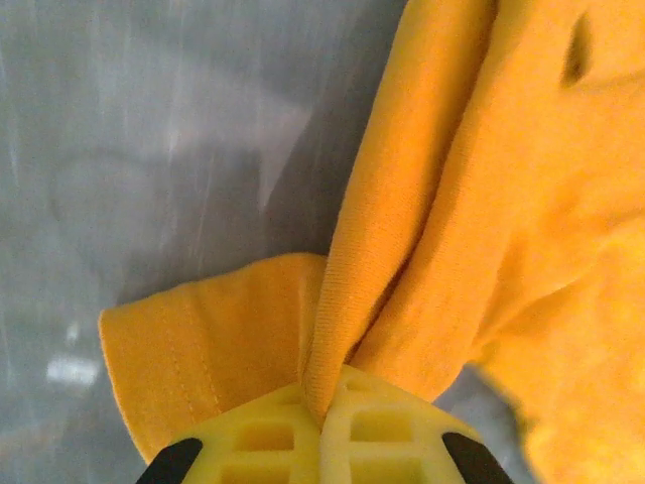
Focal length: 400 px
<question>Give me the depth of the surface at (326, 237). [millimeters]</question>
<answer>131 mm</answer>
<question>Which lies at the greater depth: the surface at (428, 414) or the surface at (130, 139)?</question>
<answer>the surface at (130, 139)</answer>
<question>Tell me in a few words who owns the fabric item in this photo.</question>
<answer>Can't tell from the photo.</answer>
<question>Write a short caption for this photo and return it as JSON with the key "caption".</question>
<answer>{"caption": "A yellow gripper pinching orange fabric above a grey surface"}</answer>
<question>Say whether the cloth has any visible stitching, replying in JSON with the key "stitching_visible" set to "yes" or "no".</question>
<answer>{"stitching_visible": "yes"}</answer>
